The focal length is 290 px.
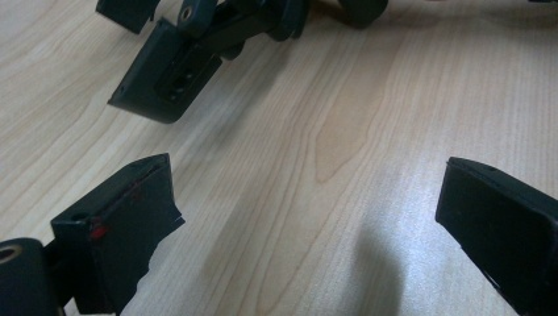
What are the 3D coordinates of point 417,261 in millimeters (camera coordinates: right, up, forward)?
(56, -41, 114)

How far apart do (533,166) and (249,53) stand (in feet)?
0.52

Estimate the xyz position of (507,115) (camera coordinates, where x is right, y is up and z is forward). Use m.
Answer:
(0.121, 0.023, 0.150)

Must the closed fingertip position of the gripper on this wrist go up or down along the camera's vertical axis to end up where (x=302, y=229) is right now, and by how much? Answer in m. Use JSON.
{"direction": "down", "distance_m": 0.023}

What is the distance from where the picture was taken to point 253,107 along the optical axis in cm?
15.2

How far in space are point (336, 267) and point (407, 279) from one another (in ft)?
0.09

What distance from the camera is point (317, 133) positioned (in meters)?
0.14

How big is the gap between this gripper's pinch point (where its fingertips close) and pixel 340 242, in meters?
0.03

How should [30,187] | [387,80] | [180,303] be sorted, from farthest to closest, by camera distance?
[387,80] > [30,187] > [180,303]

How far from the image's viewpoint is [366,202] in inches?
4.97

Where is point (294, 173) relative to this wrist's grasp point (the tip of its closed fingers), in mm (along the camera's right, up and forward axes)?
(-3, 1, 20)

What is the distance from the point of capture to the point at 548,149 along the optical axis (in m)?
0.14

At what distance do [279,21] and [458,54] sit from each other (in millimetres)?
141

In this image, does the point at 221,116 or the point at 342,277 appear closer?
the point at 342,277

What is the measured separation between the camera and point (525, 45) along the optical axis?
17.6 centimetres

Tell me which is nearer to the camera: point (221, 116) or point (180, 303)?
point (180, 303)

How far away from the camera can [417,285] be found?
11.0 centimetres

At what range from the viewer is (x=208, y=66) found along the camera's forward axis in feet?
0.35

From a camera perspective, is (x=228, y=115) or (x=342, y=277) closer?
(x=342, y=277)

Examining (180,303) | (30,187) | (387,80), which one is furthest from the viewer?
(387,80)

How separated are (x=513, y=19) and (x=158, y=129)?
0.23 meters

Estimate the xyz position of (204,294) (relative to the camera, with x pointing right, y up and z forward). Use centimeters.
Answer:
(-2.8, -5.2, 10.8)

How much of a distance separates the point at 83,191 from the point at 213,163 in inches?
2.34

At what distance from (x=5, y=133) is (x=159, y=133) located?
7.9 cm

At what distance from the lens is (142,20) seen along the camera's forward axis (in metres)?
0.17

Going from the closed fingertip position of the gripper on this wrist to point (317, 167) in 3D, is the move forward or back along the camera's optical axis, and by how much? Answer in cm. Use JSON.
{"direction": "forward", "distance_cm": 2.1}

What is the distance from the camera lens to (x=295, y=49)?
0.17 meters
